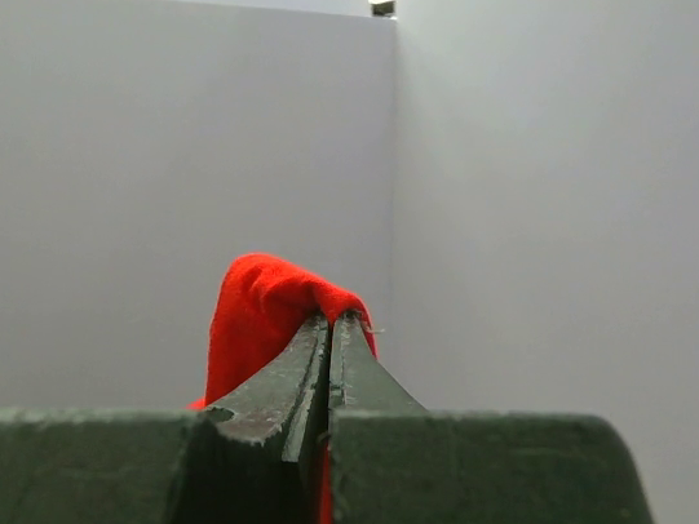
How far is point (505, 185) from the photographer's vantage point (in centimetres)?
69.9

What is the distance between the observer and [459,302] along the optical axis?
81.9cm

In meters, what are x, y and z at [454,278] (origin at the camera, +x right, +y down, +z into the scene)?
(0.169, 0.026, 0.820)

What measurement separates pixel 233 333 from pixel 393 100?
32.07 inches

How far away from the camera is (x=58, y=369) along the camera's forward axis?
2.579ft

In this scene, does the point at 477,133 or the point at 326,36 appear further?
the point at 326,36

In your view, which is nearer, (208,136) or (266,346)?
(266,346)

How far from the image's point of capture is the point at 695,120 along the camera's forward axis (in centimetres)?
48.1

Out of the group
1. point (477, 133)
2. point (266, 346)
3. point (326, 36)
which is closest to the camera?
point (266, 346)

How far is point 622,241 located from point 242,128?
57.6 centimetres

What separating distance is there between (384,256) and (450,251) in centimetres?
16.7

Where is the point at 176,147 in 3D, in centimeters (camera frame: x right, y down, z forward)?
(-27.0, -17.8, 79.0)

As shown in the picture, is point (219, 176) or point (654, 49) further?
point (219, 176)

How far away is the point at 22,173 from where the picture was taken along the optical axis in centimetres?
72.4

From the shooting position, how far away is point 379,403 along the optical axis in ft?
0.265

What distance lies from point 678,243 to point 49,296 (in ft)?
2.723

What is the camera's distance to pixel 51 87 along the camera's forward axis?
717 millimetres

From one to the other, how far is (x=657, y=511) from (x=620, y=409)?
0.385ft

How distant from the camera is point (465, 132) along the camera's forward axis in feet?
2.459

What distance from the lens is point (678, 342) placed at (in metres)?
0.526

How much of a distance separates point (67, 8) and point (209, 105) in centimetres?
22.7

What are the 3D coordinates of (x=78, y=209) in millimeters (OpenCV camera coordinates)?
(-406, -78, 757)

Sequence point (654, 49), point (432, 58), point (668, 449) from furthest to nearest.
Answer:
point (432, 58) → point (668, 449) → point (654, 49)
